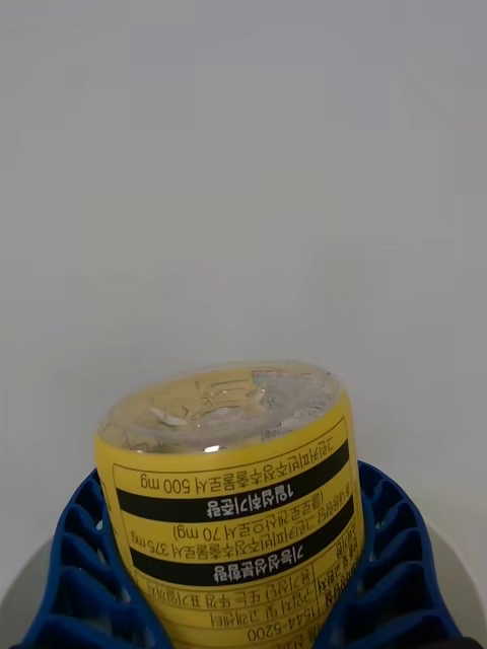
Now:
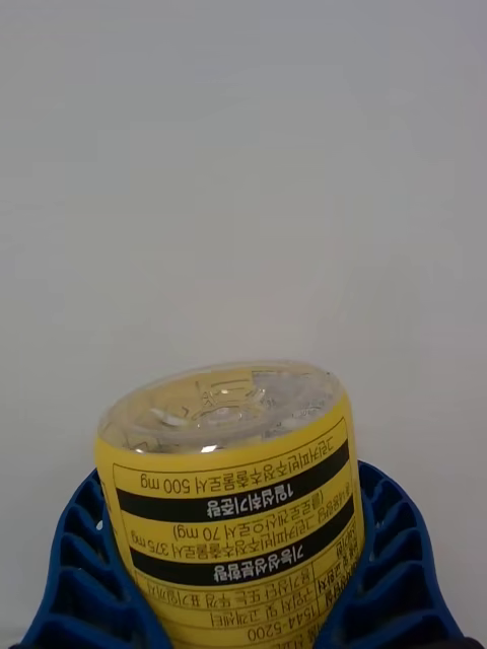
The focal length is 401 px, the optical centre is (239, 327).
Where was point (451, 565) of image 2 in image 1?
[405, 419]
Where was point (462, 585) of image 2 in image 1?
[410, 431]
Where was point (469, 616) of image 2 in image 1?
[414, 448]
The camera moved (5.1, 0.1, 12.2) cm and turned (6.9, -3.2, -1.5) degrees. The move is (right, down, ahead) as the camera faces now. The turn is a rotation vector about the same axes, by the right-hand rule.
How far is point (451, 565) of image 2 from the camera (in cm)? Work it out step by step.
Match in image 1: (405, 419)
Lens distortion: too large to triangulate
Estimated depth: about 21.1 cm
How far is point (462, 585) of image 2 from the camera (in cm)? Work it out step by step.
Match in image 1: (410, 431)
Lens distortion: too large to triangulate
Estimated depth: about 21.2 cm
